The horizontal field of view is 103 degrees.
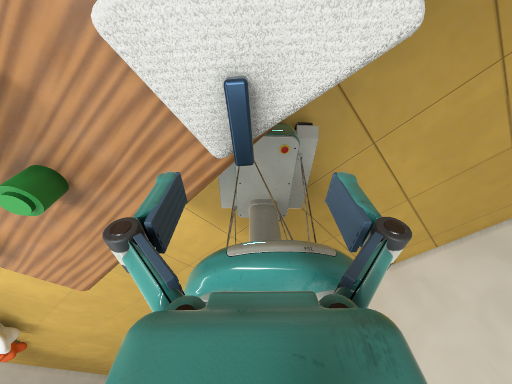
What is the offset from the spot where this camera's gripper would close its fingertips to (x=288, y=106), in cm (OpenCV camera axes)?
(3.8, -9.9, 10.7)

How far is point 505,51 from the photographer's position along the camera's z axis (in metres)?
0.90

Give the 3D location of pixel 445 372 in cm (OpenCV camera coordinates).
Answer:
(131.5, 125.2, 140.8)

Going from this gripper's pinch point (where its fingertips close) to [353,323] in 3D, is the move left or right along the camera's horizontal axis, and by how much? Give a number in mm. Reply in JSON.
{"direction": "right", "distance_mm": 23}

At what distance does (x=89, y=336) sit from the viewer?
3.07 metres

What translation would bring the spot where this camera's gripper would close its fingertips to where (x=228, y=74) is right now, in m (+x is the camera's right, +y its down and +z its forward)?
(-0.030, -0.124, 0.084)

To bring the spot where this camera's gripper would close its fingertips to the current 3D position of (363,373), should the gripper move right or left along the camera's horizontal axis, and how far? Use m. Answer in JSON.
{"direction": "right", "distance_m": 0.022}

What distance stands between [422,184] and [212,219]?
1.48 meters

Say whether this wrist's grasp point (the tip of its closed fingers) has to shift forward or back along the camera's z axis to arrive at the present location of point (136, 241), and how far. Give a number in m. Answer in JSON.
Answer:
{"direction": "back", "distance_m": 0.051}

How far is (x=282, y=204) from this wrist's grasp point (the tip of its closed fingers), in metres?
1.03

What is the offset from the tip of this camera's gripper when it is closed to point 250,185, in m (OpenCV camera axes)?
(-0.029, -0.030, 0.929)

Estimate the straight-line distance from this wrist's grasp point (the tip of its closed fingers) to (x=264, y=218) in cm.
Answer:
89.8

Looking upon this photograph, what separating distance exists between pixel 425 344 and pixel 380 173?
139.4 cm

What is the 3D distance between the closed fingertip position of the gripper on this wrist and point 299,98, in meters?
0.15

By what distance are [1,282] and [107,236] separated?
327.8cm

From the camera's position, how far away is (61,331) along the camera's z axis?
9.563 ft

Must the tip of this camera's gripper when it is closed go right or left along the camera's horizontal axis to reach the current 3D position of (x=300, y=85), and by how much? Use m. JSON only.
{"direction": "right", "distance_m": 0.050}

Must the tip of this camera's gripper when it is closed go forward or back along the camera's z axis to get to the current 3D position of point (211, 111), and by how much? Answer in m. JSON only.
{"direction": "forward", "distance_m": 0.108}

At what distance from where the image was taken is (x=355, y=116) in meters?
1.07

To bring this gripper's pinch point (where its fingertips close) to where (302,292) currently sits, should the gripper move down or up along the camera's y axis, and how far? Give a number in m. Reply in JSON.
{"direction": "down", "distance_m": 0.034}
